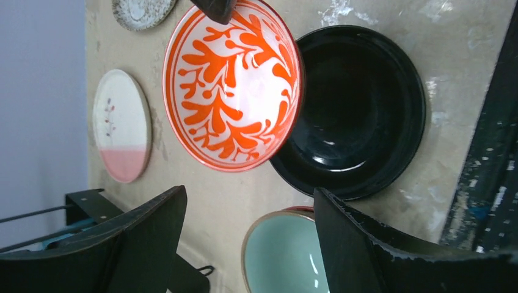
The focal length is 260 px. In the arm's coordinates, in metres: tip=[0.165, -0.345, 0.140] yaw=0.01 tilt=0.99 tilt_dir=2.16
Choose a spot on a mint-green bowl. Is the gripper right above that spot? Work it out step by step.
Mint-green bowl: pixel (283, 253)
Where the gripper would land: (336, 168)
Error right in the image ≈ -0.029 m
Error up in the image ≈ -0.075 m
Image right, in the arm's axes = (cos(yaw), sin(yaw)) = (cos(0.01), sin(0.01)) = (1.000, 0.010)
Image up, in the arm's axes = (-sin(yaw), cos(yaw)) = (-0.010, 1.000)
Move = error right * image right + error up * image up = -0.029 * (1.000, 0.010) + (-0.075) * (-0.010, 1.000) = (-0.028, -0.075) m
Target = tip + move = (0.165, -0.345) + (-0.028, -0.075) = (0.137, -0.420) m
Length of the move = sqrt((-0.028)^2 + (-0.075)^2) = 0.080 m
Lined up (within 0.02 m)? 0.080 >= 0.02, so no
